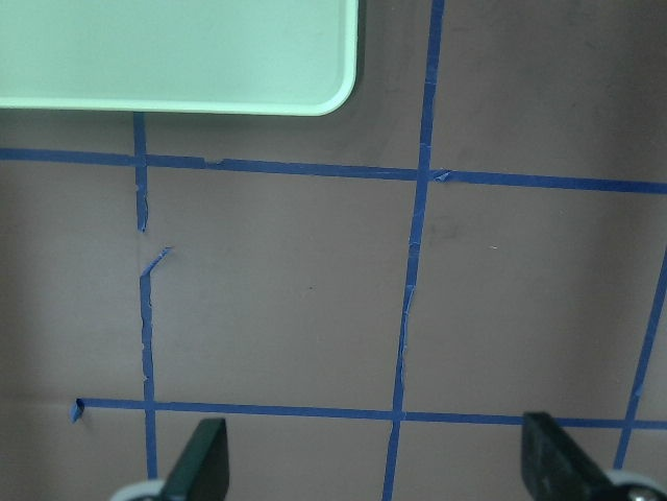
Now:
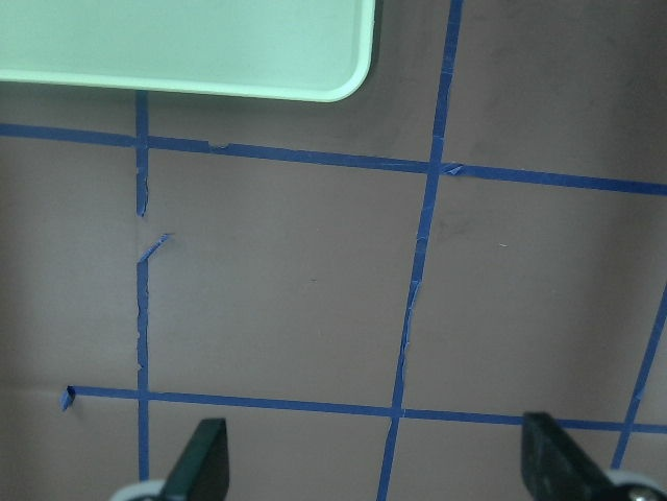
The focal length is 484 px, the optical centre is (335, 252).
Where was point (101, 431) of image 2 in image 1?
[110, 442]
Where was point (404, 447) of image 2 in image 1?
[407, 450]
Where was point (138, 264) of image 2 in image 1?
[140, 278]
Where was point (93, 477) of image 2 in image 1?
[103, 487]
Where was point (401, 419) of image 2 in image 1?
[402, 422]
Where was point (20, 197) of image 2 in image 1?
[26, 218]
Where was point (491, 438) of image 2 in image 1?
[492, 439]
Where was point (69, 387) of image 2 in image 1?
[78, 400]
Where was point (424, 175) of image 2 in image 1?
[414, 182]
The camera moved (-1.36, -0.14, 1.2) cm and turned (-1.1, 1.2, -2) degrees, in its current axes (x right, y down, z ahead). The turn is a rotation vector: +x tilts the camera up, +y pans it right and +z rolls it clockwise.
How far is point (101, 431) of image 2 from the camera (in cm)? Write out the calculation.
In image 1: (110, 442)
Lens distortion: small
With the camera's turn undone = (110, 442) rotated by (1.1, -1.2, 2) degrees = (93, 425)
Disparity in x = 93 - 101 = -8 px, too small to triangulate
Estimated depth ≈ 47.0 cm
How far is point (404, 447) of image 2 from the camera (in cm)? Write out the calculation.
In image 1: (407, 450)
Lens distortion: small
With the camera's turn undone = (407, 450) rotated by (1.1, -1.2, 2) degrees = (389, 441)
Disparity in x = 389 - 404 = -15 px
Pixels from centre = 389 - 335 = 54 px
Depth = (focal length * move right - pixels from centre * move ahead) / disparity = (484 * (-1.36) - 54 * 1.2) / (-15) = (-658.24 - 64.8) / (-15) = -723.04 / (-15) = 48.2 cm
